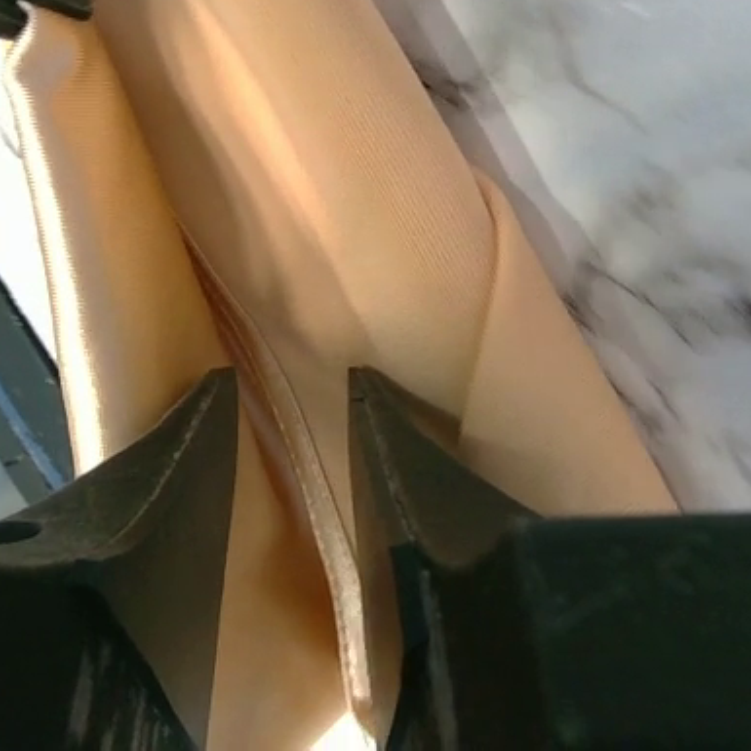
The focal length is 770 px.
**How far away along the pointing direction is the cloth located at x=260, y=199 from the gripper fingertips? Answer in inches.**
0.6

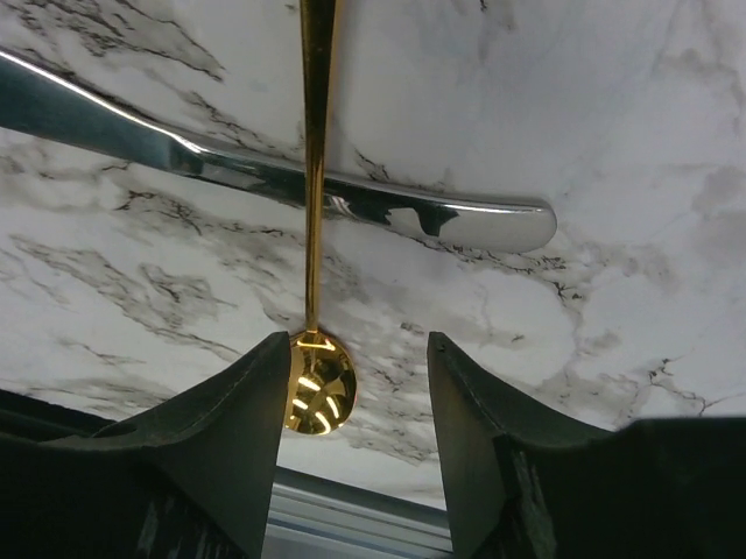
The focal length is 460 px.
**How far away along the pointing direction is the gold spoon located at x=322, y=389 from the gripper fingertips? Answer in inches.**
0.3

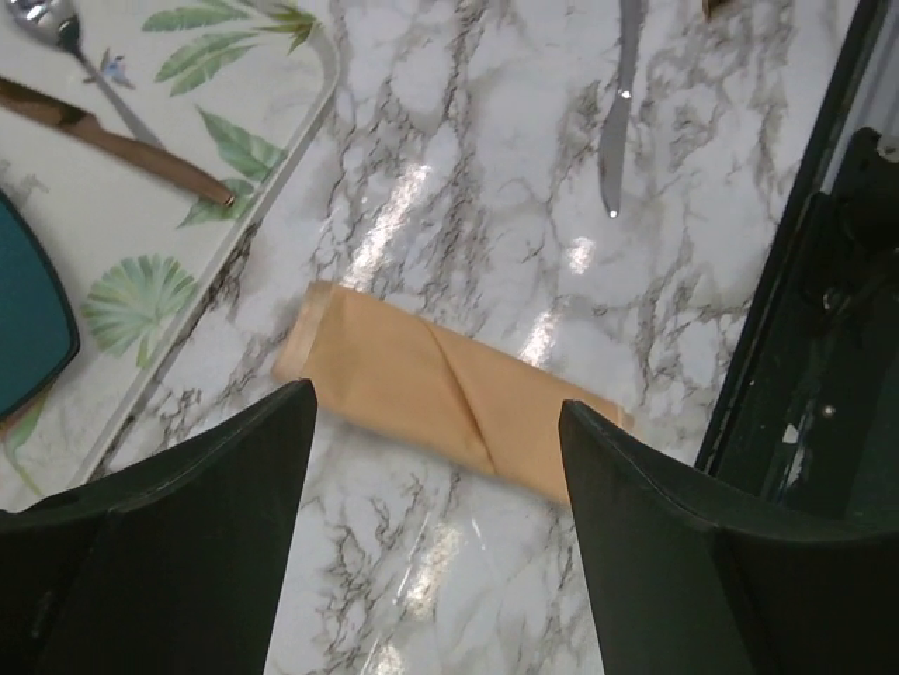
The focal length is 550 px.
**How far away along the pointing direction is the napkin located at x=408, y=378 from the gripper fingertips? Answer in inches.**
5.3

